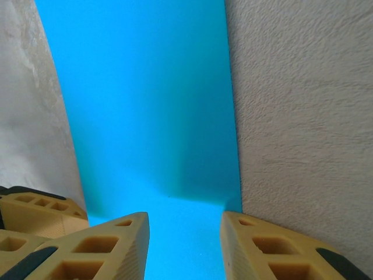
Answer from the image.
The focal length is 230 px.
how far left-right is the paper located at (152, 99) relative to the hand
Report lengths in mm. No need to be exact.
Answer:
14 millimetres left
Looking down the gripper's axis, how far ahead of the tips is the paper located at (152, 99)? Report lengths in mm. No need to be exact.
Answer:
21 millimetres
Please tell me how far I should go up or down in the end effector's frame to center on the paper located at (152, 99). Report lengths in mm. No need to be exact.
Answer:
45 millimetres up
